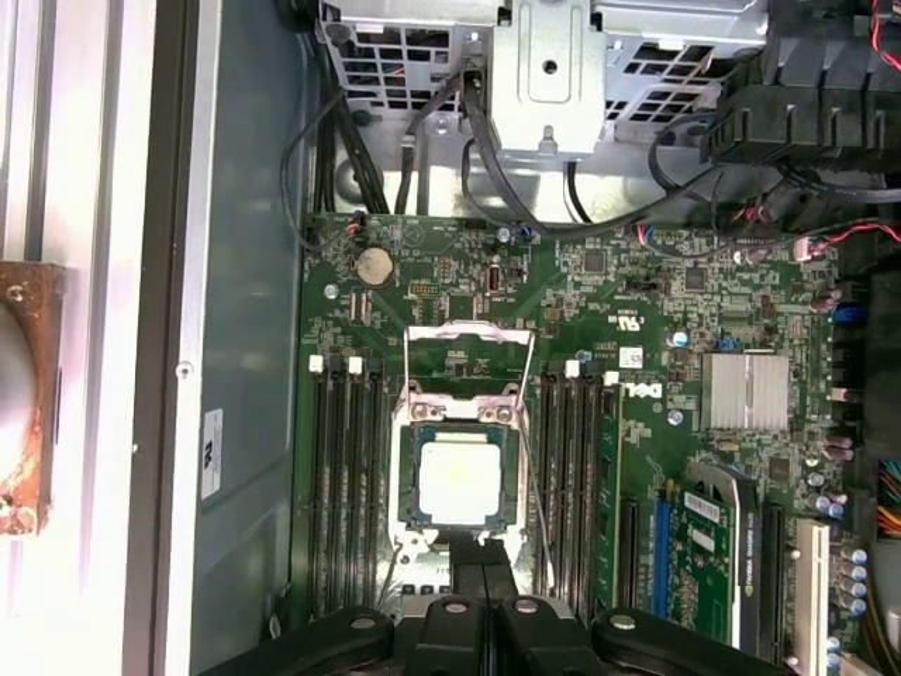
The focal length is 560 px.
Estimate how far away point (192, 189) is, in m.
0.160
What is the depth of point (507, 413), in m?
0.305
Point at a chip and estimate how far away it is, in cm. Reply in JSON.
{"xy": [696, 275], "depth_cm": 31.5}
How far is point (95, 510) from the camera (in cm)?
32.3
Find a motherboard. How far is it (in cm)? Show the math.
Position in the image: (601, 404)
Edges: (295, 434), (843, 452)
Size in pixels = √((843 − 295)² + (452 − 434)²) = 548 px
Actual size ≈ 30.4 cm
Distance from the camera = focal length × actual size / size in pixels = 560 × 30.4 / 548 = 31.1 cm
